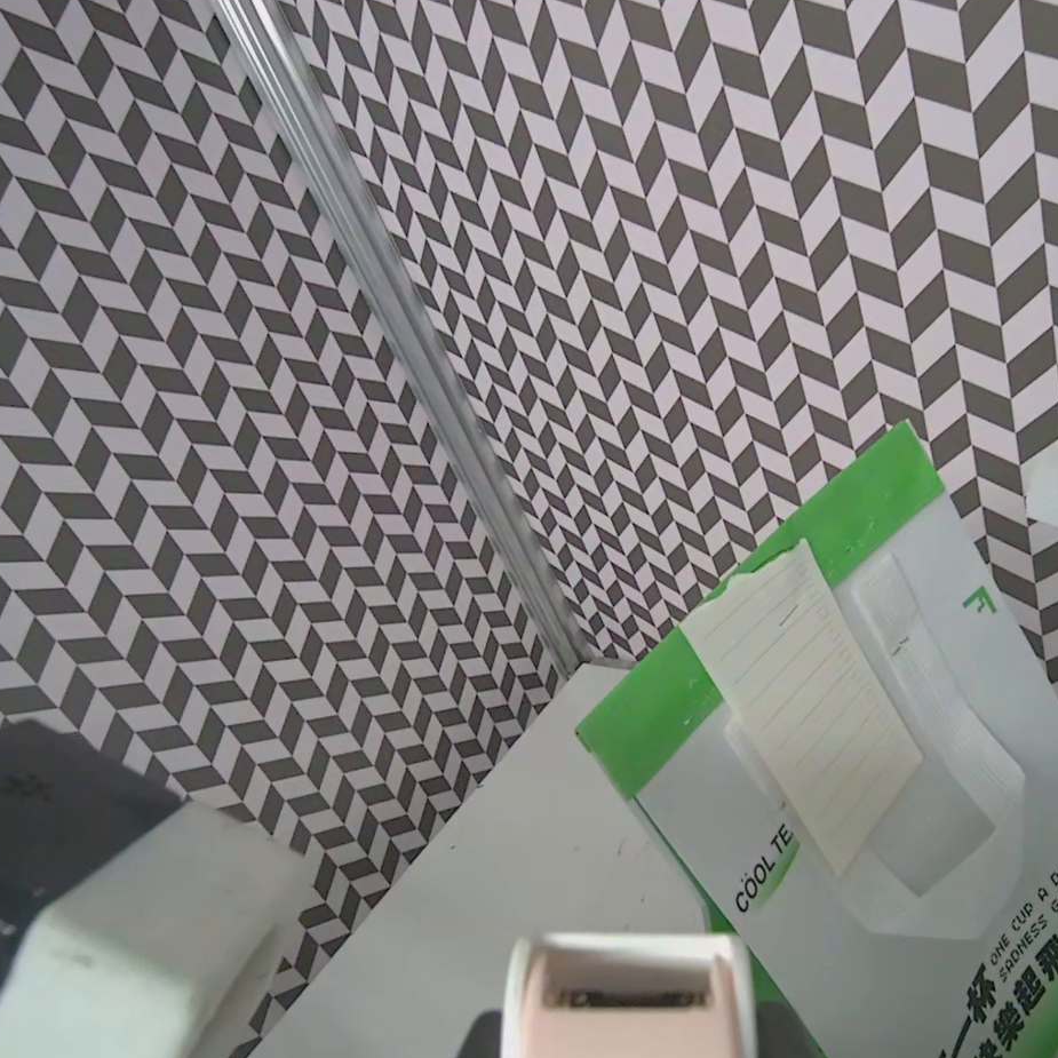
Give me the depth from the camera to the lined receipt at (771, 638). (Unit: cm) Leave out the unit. 29.3
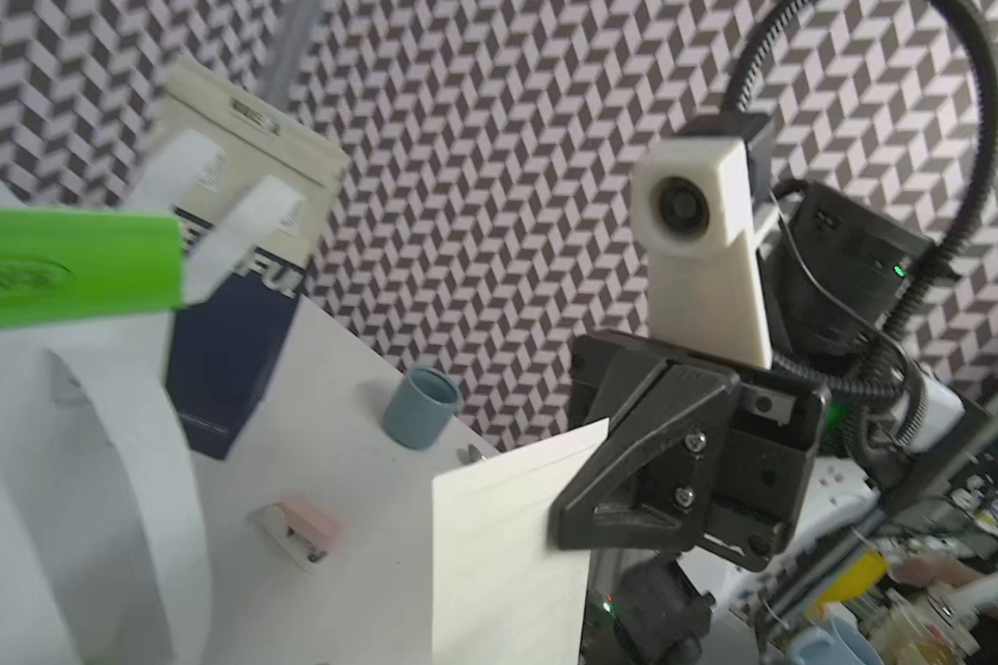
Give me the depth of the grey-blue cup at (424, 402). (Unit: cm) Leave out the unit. 60.8
